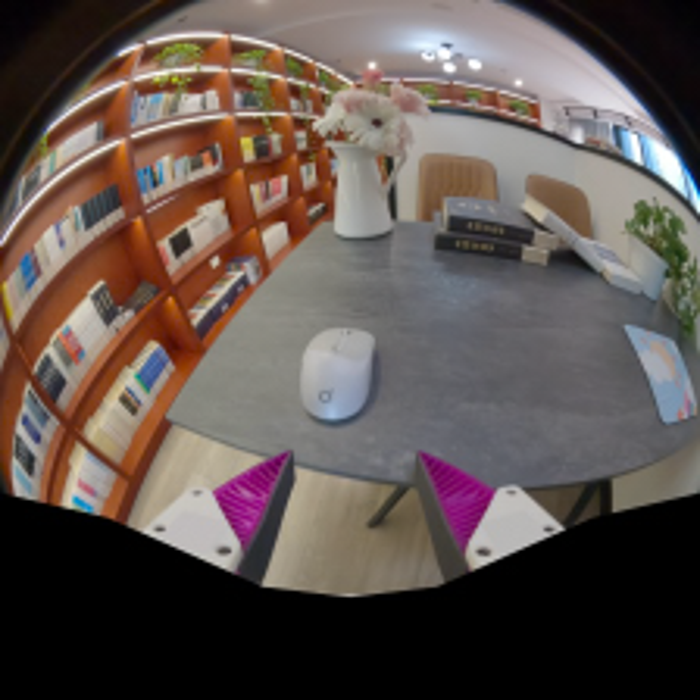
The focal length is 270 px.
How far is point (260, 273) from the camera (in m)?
1.90
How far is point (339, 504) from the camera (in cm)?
86.0
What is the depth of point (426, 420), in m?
0.23
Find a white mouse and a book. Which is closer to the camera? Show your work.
White mouse: pixel (335, 367), depth: about 23.4 cm
Book: pixel (470, 214), depth: about 43.4 cm
Comparison: 23.4 < 43.4
Answer: white mouse
